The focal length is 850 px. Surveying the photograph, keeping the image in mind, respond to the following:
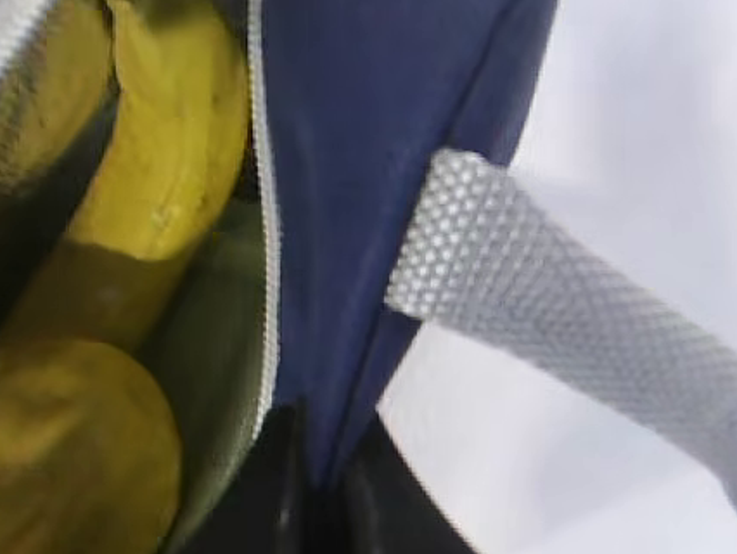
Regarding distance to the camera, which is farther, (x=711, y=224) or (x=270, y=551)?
(x=711, y=224)

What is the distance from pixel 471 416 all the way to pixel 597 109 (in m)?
0.13

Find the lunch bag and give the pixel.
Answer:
(410, 92)

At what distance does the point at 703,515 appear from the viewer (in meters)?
0.32

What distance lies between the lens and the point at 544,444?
1.075ft

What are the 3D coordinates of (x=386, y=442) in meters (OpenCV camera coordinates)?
(0.002, 0.020, 0.105)

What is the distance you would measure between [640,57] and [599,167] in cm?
4.5

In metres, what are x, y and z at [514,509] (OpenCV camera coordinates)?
(0.055, 0.089, 0.326)

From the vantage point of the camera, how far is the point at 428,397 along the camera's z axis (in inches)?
13.14

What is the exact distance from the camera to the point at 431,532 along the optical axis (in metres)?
0.09

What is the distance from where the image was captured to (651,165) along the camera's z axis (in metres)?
0.33

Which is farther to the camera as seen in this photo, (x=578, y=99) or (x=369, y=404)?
(x=578, y=99)

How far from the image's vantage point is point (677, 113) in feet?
1.10

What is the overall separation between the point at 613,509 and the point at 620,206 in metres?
0.11

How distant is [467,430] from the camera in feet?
1.09

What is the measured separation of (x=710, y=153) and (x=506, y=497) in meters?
0.15

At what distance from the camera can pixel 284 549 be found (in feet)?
0.27

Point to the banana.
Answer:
(160, 161)
